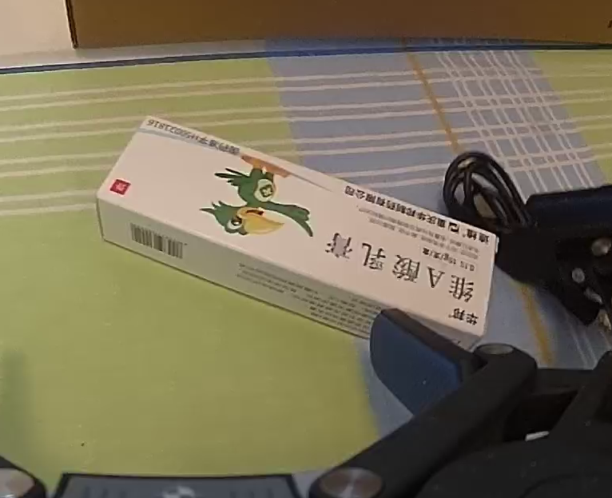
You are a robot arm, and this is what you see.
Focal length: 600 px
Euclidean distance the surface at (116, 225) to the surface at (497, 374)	12.9 centimeters
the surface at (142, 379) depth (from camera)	17.2 centimeters
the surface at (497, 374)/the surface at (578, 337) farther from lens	the surface at (578, 337)
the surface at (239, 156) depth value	18.8 centimeters
